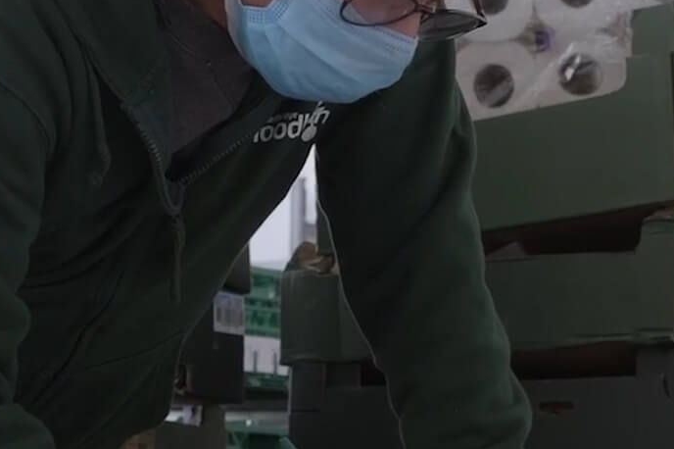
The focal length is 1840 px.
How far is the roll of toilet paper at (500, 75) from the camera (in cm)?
217.4
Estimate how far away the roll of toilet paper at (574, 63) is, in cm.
212.7
